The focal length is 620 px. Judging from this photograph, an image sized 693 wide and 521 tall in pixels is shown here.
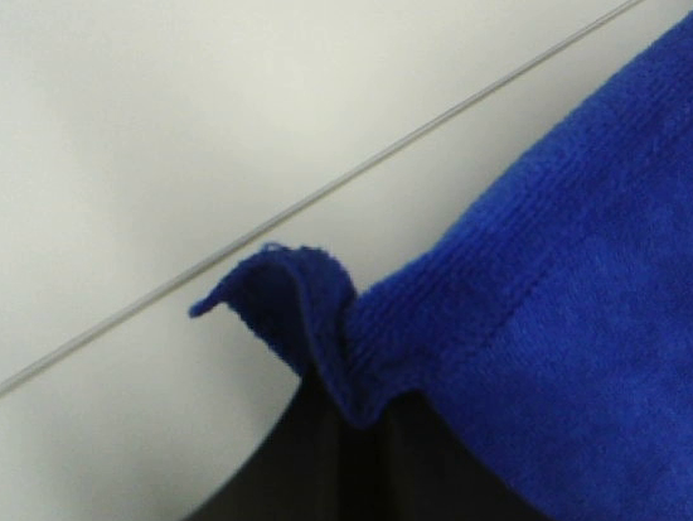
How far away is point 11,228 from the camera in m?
0.218

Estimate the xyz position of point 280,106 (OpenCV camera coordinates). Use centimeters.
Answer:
(-2.6, -6.0, 24.0)

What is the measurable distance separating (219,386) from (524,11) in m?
0.195

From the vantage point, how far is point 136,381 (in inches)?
7.96

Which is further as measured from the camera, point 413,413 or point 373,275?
point 373,275

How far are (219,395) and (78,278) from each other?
0.063 metres

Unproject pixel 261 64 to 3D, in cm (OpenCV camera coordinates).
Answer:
(-3.4, -7.8, 24.6)

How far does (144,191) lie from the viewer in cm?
22.5

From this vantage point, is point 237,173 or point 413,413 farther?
point 237,173

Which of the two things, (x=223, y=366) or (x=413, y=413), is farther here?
(x=223, y=366)

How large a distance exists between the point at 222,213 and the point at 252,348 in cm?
5.0

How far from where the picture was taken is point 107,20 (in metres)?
0.250

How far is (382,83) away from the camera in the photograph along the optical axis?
245 millimetres

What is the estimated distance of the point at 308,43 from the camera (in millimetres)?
251

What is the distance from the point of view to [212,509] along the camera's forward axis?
71mm

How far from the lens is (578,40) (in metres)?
0.257

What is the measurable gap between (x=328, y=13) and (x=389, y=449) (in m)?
0.215

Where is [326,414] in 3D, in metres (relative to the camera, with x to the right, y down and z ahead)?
(-0.003, 0.023, 0.093)

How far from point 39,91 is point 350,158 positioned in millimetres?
121

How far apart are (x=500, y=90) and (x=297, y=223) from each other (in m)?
0.099

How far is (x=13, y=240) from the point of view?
0.710ft
